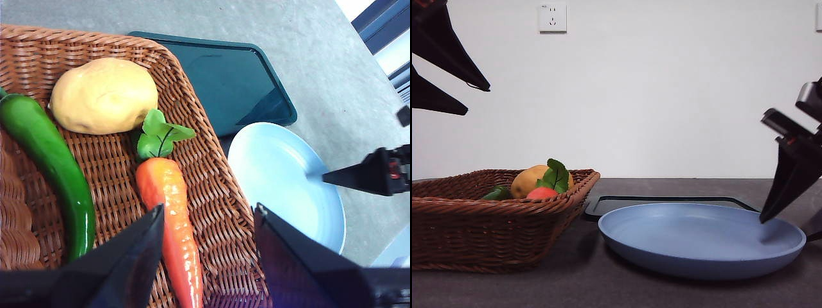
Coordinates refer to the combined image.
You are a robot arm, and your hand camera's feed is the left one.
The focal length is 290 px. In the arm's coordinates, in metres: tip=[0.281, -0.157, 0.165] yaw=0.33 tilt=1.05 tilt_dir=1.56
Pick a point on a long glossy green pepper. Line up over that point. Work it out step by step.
Long glossy green pepper: at (54, 170)
Going straight down, the gripper lands at: (118, 278)
Offset right in the picture ~ -0.069 m
Offset up in the picture ~ 0.063 m
Picture right, in the arm's axes = (cos(yaw), sin(yaw)) = (cos(0.33), sin(0.33)) = (0.946, 0.324)
Picture up, in the arm's axes = (-sin(yaw), cos(yaw)) = (-0.324, 0.946)
Move = offset right * picture right + offset up * picture up = -0.069 * (0.946, 0.324) + 0.063 * (-0.324, 0.946) = (-0.086, 0.037) m
Target = tip + move = (0.281, -0.157) + (-0.086, 0.037) = (0.195, -0.120) m
Distance to move = sqrt((-0.086)**2 + 0.037**2) = 0.094 m
Lined up already (within 0.02 m)? 0.094 >= 0.02, so no
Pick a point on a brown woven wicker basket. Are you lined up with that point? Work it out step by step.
Brown woven wicker basket: at (217, 193)
Going straight down, the gripper lands at: (118, 278)
Offset right in the picture ~ 0.068 m
Offset up in the picture ~ 0.073 m
Picture right, in the arm's axes = (cos(yaw), sin(yaw)) = (cos(0.33), sin(0.33)) = (0.946, 0.324)
Picture up, in the arm's axes = (-sin(yaw), cos(yaw)) = (-0.324, 0.946)
Move = offset right * picture right + offset up * picture up = 0.068 * (0.946, 0.324) + 0.073 * (-0.324, 0.946) = (0.041, 0.091) m
Target = tip + move = (0.281, -0.157) + (0.041, 0.091) = (0.322, -0.066) m
Distance to move = sqrt(0.041**2 + 0.091**2) = 0.100 m
Lined up (within 0.02 m)? 0.100 >= 0.02, so no
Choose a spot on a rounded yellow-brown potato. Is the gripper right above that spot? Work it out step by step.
Rounded yellow-brown potato: at (104, 95)
Going straight down, the gripper lands at: (118, 278)
Offset right in the picture ~ -0.052 m
Offset up in the picture ~ 0.123 m
Picture right, in the arm's axes = (cos(yaw), sin(yaw)) = (cos(0.33), sin(0.33)) = (0.946, 0.324)
Picture up, in the arm's axes = (-sin(yaw), cos(yaw)) = (-0.324, 0.946)
Move = offset right * picture right + offset up * picture up = -0.052 * (0.946, 0.324) + 0.123 * (-0.324, 0.946) = (-0.089, 0.100) m
Target = tip + move = (0.281, -0.157) + (-0.089, 0.100) = (0.192, -0.057) m
Distance to move = sqrt((-0.089)**2 + 0.100**2) = 0.134 m
Lined up (within 0.02 m)? 0.134 >= 0.02, so no
